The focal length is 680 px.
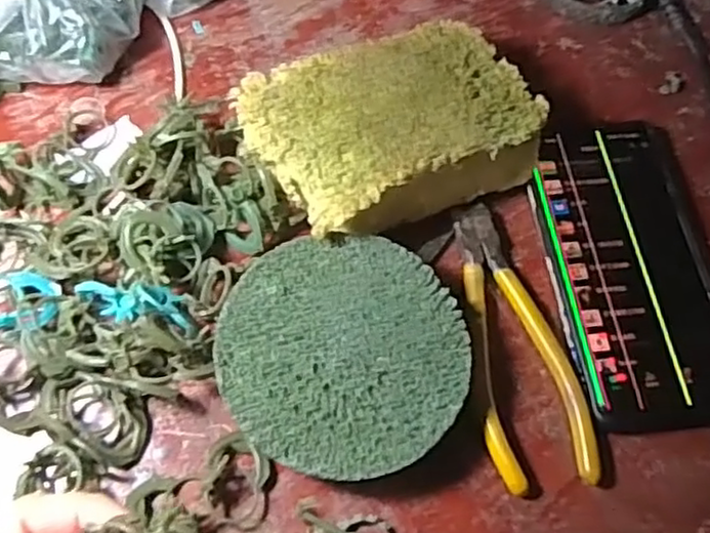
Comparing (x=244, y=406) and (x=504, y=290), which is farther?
(x=504, y=290)

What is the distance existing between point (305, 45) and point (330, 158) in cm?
12.4

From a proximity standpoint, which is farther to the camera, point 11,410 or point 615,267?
point 615,267

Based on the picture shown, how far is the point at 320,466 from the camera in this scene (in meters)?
0.27

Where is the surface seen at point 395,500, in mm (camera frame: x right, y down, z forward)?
(18, 101, 295)

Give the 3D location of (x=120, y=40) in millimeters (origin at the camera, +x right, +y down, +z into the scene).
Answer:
(-130, -125, 369)

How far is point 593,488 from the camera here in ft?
1.00

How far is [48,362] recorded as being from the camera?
0.952ft

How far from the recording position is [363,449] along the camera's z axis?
0.918ft

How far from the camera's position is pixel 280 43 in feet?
1.33

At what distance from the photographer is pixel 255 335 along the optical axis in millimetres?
294

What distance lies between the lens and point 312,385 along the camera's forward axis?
0.945 ft

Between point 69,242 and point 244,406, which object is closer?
point 244,406

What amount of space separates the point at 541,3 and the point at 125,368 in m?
0.34

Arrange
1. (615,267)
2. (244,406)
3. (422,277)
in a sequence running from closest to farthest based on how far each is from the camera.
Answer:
(244,406) → (422,277) → (615,267)

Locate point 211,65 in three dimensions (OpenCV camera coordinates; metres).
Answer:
(-0.085, -0.119, 0.394)

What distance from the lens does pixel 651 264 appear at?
13.63 inches

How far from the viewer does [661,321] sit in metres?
0.33

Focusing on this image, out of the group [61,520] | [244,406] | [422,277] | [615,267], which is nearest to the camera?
[61,520]

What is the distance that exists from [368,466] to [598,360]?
0.12 metres

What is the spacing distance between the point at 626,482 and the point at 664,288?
9.6 centimetres

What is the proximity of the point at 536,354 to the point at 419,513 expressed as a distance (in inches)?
3.75

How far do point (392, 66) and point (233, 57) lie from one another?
110 mm
